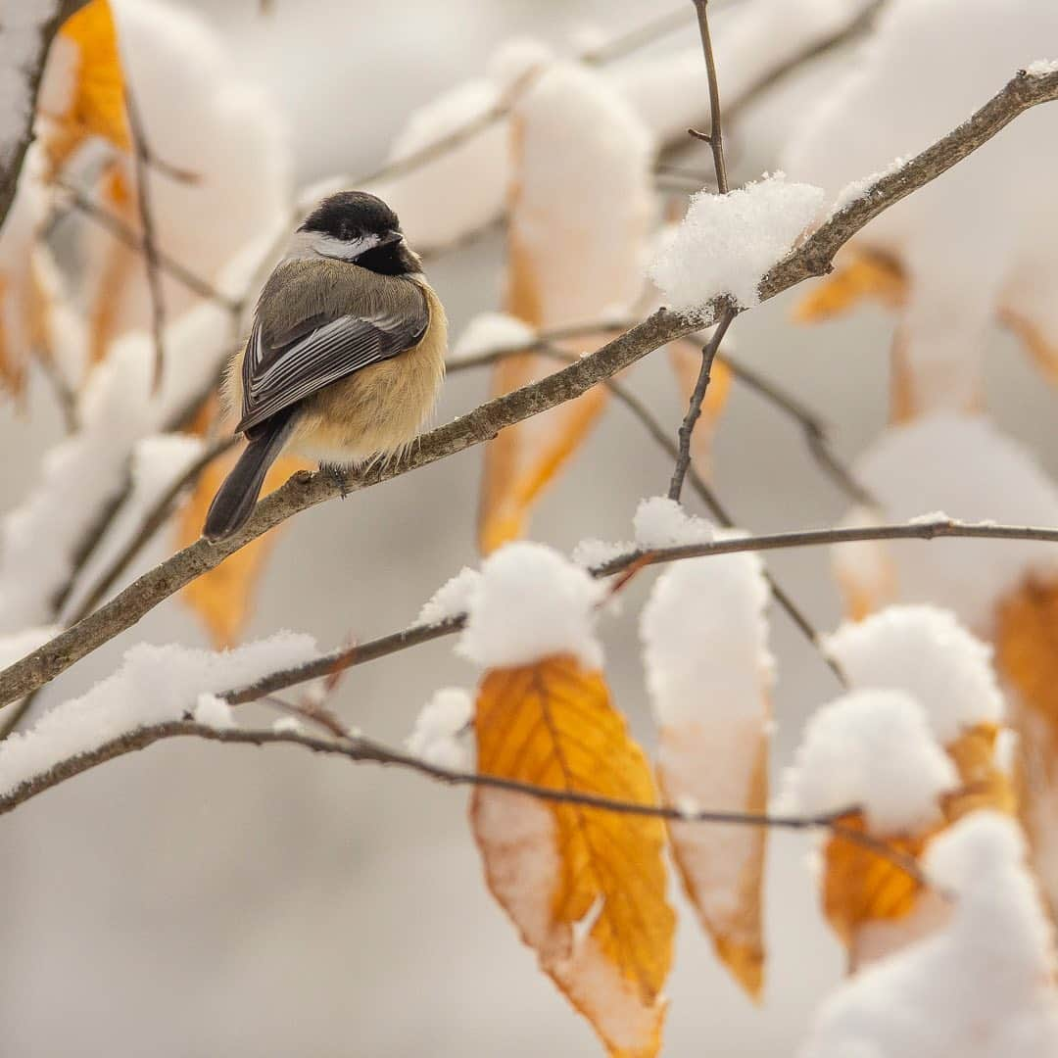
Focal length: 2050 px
**Question:** Which has the lower depth value, pixel (564,324) or pixel (682,844)?
**Answer:** pixel (682,844)

**Question:** Which sits in front relative to the camera, the black-capped chickadee @ (332,351) or the bare twig @ (690,472)?
**Answer:** bare twig

**Question:** i need the depth for pixel (86,449)
Report lengths in cm. Just the number.
**Answer:** 63.0

**Question:** Guess how far the orange leaf with snow cap @ (563,265) is from the lens. Report lengths in cm. Just the number.
**Answer:** 56.4

